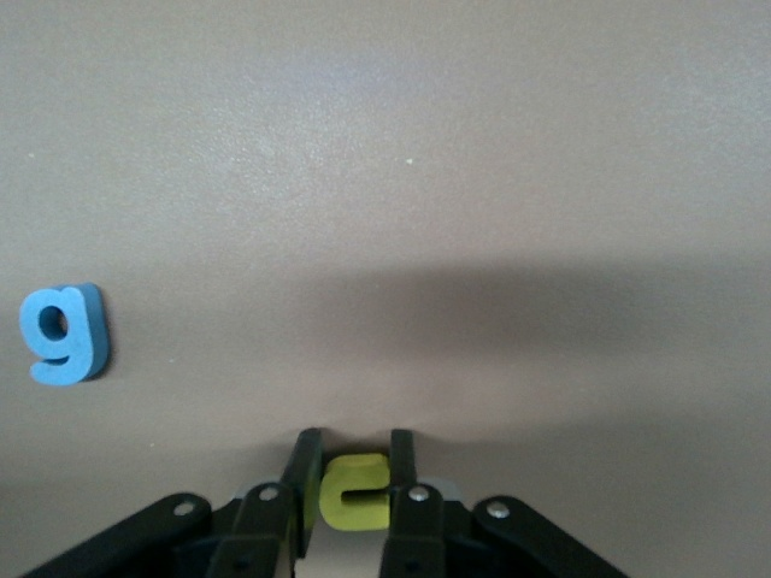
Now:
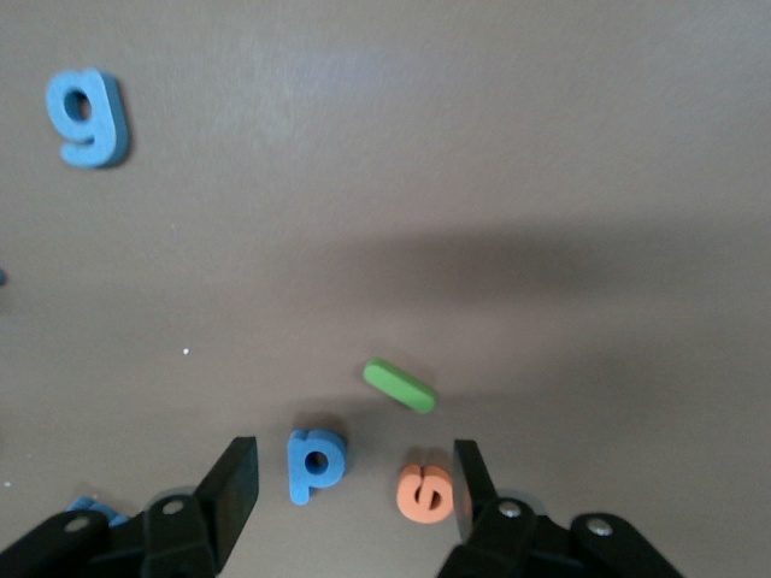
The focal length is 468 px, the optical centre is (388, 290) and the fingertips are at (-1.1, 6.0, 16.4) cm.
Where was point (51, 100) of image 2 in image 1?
[25, 320]
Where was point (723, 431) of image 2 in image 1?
out of view
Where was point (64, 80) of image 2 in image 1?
[41, 299]
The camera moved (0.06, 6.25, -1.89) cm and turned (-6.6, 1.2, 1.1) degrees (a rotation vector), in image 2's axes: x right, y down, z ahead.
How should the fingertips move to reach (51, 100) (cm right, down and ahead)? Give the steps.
Match in image 1: (25, 320)
Lens distortion: small
With the camera's turn undone = (25, 320) rotated by (6.6, -1.2, -1.1) degrees = (10, 273)
Disparity in y = 273 − 100 = 173 px
Pixels from centre = 273 − 290 = -17 px
Depth = (focal length × move down − pixels from centre × move ahead) ÷ disparity = (468 × 6.25 − (-17) × (-1.89)) ÷ 173 = (2925 − 32.13) ÷ 173 = 2892.87 ÷ 173 = 16.7 cm
Right of the camera ≈ -12.2 cm
Down from the camera ≈ -6.9 cm
Offset = (right, down, depth) − fingertips = (-12.2, -6.9, 16.7) − (-1.1, 6.0, 16.4) = (-11.1, -12.9, 0.3) cm
Between the fingers? no
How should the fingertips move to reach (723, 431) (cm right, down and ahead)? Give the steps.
Match in image 1: out of view, so can't triangulate
Estimated depth ≈ 19.9 cm
Right of the camera ≈ 14.4 cm
Down from the camera ≈ 6.1 cm
Offset = (right, down, depth) − fingertips = (14.4, 6.1, 19.9) − (-1.1, 6.0, 16.4) = (15.5, 0.1, 3.5) cm
Between the fingers? no
